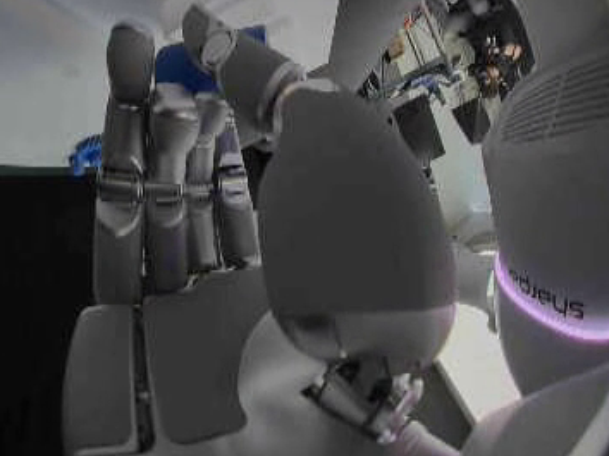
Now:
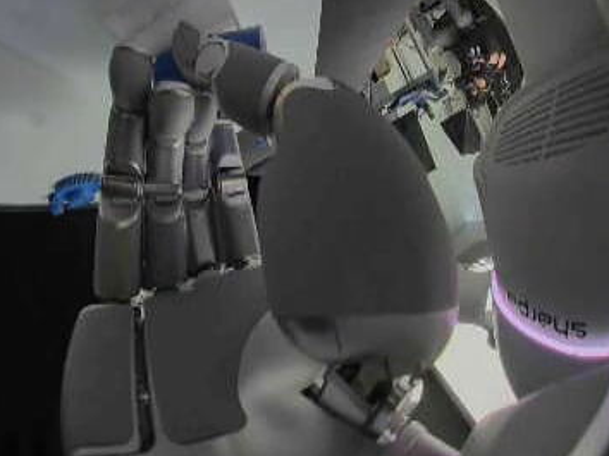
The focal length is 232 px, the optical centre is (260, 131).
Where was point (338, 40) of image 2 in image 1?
[356, 13]
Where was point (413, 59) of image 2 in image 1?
[427, 42]
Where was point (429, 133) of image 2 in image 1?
[439, 118]
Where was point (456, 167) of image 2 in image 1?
[466, 154]
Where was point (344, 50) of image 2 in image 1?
[361, 24]
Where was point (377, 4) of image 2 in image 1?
out of view
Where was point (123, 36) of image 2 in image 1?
out of view
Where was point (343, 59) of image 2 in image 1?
[358, 35]
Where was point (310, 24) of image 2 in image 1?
out of view
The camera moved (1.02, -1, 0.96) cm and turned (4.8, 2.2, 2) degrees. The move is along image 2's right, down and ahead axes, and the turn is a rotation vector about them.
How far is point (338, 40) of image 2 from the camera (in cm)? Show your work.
Match in image 1: (356, 13)
Lens distortion: too large to triangulate
Estimated depth ≈ 24.6 cm
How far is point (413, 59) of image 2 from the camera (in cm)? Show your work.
Match in image 1: (427, 42)
Lens distortion: too large to triangulate
Estimated depth ≈ 257.3 cm
